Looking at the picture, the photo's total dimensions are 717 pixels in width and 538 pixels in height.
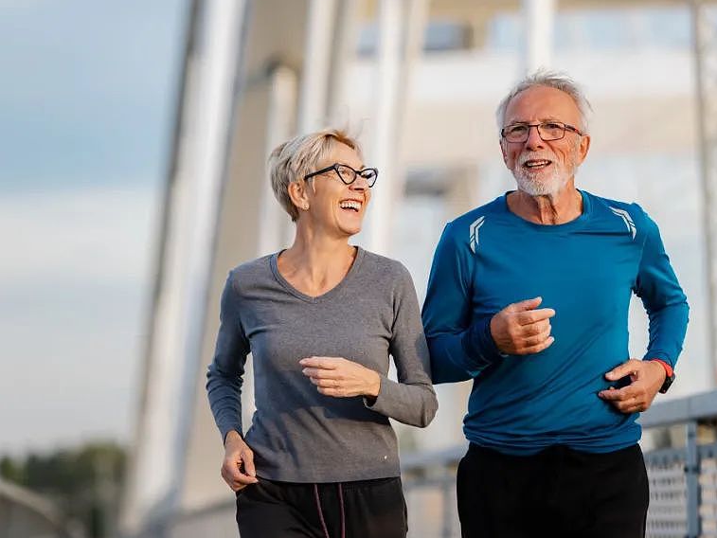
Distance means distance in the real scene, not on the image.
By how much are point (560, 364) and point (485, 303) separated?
236mm

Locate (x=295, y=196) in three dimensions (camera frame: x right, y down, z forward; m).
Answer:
(-0.14, -0.17, 4.31)

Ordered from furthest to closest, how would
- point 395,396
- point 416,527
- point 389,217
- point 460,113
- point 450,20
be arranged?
point 450,20 → point 460,113 → point 389,217 → point 416,527 → point 395,396

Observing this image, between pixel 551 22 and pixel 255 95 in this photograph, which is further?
pixel 255 95

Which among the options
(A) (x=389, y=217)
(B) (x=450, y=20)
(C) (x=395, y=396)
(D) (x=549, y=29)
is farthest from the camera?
(B) (x=450, y=20)

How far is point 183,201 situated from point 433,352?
126ft

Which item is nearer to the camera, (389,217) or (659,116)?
(389,217)

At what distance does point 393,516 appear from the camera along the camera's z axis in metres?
4.29

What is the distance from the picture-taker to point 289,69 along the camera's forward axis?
21.0 m

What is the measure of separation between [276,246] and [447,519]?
11.7 metres

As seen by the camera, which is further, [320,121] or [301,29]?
[301,29]

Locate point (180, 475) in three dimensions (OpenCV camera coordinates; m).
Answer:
(-2.71, 3.15, 28.46)

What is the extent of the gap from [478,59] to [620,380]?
24670mm

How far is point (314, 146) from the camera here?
4.30m

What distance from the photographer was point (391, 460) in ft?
14.1

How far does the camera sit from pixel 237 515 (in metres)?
4.36

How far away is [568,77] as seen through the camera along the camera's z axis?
4293 millimetres

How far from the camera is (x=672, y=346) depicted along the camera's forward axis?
4.28 metres

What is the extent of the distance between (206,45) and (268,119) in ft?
22.4

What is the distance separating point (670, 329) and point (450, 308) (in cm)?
51

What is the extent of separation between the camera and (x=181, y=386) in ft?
103

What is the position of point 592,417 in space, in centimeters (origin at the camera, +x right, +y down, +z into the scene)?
(51, 32, 405)

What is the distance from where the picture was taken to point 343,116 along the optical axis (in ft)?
14.6
